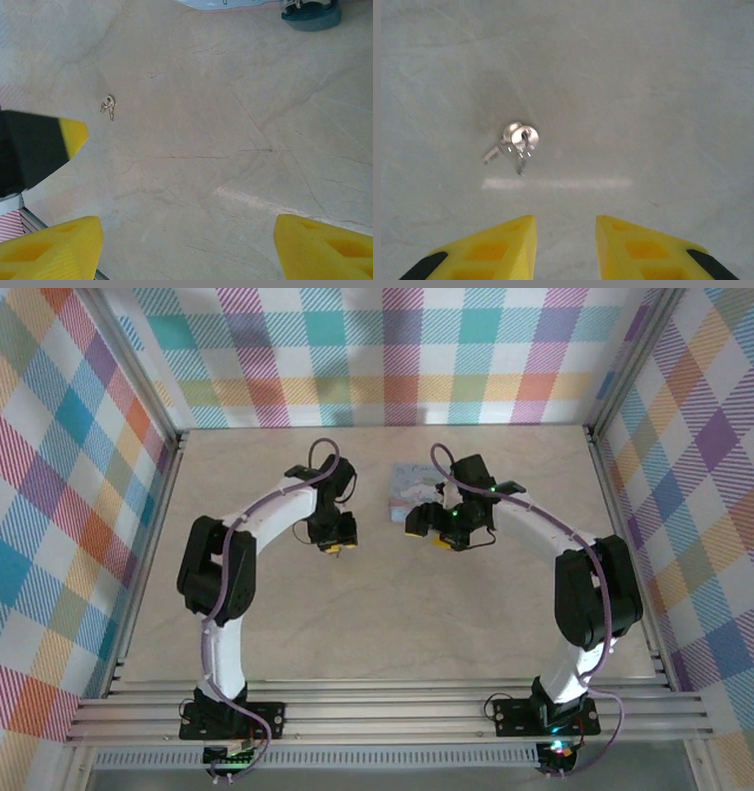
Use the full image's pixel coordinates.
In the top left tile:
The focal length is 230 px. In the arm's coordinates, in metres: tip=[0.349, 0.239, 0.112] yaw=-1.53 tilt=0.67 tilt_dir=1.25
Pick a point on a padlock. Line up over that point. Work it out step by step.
Padlock: pixel (312, 16)
Going straight down, the gripper lands at: (266, 162)
Offset right in the image ≈ 0.026 m
Offset up in the image ≈ 0.088 m
Image right, in the arm's axes = (cos(yaw), sin(yaw)) = (cos(-1.53), sin(-1.53)) = (0.041, -0.999)
Image up, in the arm's axes = (-sin(yaw), cos(yaw)) = (0.999, 0.041)
Move = offset right × image right + offset up × image up = 0.026 × (0.041, -0.999) + 0.088 × (0.999, 0.041) = (0.089, -0.022) m
Goal = tip + move = (0.349, 0.239) + (0.089, -0.022) = (0.438, 0.217) m
Length of the move = √(0.089² + (-0.022)²) = 0.092 m
Lined up before moving (within 0.02 m)? 0.092 ≥ 0.02, so no
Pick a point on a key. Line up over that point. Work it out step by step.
Key: pixel (108, 105)
Going straight down, the gripper lands at: (266, 162)
Offset right in the image ≈ -0.190 m
Offset up in the image ≈ 0.034 m
Image right, in the arm's axes = (cos(yaw), sin(yaw)) = (cos(-1.53), sin(-1.53)) = (0.041, -0.999)
Image up, in the arm's axes = (-sin(yaw), cos(yaw)) = (0.999, 0.041)
Move = offset right × image right + offset up × image up = -0.190 × (0.041, -0.999) + 0.034 × (0.999, 0.041) = (0.026, 0.191) m
Goal = tip + move = (0.349, 0.239) + (0.026, 0.191) = (0.375, 0.430) m
Length of the move = √(0.026² + 0.191²) = 0.193 m
Lined up before moving (within 0.02 m)? 0.193 ≥ 0.02, so no
